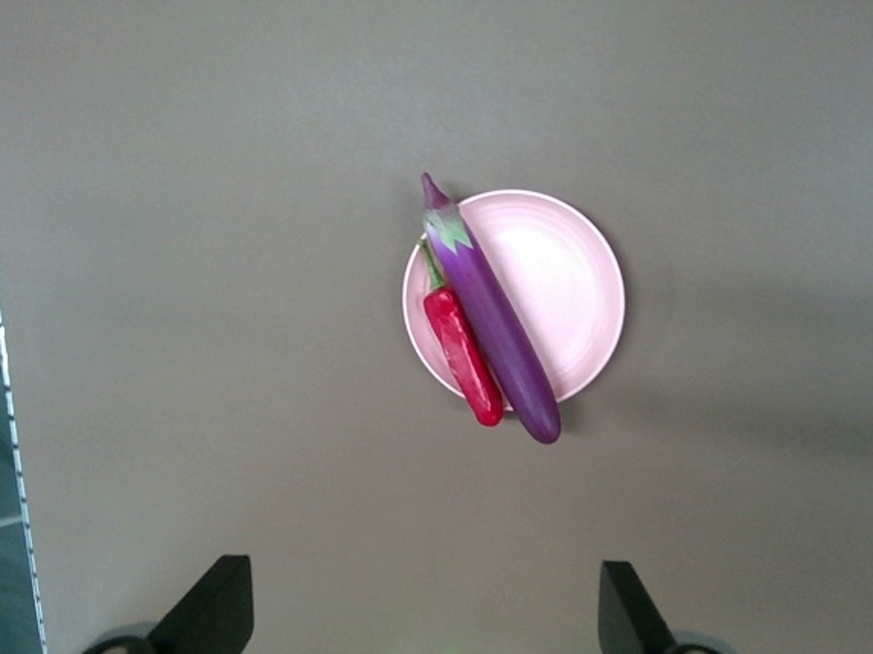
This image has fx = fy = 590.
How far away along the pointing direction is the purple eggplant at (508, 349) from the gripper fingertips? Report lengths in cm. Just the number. 34.5
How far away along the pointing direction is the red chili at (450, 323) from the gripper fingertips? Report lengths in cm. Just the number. 37.1
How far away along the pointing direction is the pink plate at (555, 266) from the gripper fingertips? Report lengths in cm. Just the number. 37.7
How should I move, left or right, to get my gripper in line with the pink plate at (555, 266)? right
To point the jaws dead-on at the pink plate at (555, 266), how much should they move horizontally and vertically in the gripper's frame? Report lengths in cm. right by 9.2; up by 12.5
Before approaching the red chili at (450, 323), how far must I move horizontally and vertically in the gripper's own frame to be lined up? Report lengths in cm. left by 0.2; up by 7.3
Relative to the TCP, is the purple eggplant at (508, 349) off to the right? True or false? true
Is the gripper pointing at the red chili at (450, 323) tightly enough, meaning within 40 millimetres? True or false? false
